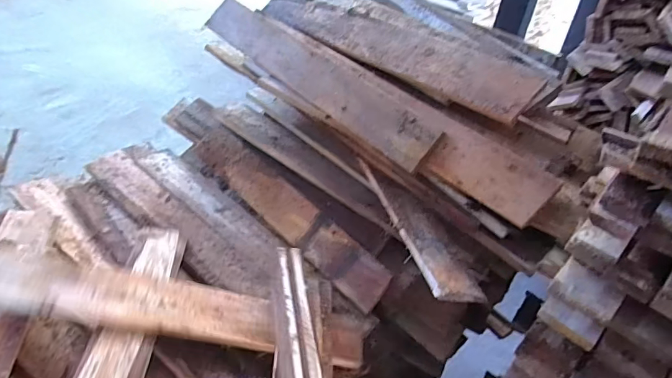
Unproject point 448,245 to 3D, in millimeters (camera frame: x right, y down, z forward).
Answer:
(146, 73, 575)

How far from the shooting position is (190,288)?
59.5cm

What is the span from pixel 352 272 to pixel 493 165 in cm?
26.2

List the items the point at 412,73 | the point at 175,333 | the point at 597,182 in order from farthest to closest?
the point at 412,73 > the point at 175,333 > the point at 597,182

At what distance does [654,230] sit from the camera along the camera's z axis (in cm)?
38.9

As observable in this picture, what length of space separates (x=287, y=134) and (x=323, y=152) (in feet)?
0.271

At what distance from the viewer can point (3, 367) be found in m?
0.500

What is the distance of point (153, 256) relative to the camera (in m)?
0.632

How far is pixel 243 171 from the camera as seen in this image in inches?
30.23

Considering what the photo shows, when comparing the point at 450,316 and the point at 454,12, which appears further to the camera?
the point at 454,12

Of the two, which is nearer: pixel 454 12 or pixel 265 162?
pixel 265 162

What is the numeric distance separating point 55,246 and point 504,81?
0.667 m

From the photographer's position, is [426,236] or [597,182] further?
[426,236]

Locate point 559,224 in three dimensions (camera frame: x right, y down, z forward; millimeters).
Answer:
(274, 43, 548)

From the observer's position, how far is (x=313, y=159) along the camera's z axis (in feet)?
2.550

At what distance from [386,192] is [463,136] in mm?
144

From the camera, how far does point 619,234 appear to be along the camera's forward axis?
0.395m

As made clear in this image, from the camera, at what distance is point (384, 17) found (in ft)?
2.389

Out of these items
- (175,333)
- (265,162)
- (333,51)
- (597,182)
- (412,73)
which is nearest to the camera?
(597,182)

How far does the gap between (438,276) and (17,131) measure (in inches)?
89.63

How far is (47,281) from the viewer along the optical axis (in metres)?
0.536

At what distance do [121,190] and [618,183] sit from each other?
0.710 m

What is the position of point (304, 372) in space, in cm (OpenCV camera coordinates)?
(-3.2, 18.5, 44.6)
